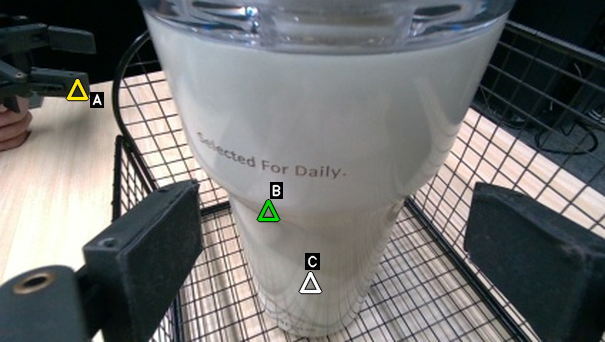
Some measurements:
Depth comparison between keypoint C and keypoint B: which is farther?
Looks like keypoint C.
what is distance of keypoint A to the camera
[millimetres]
291 millimetres or so.
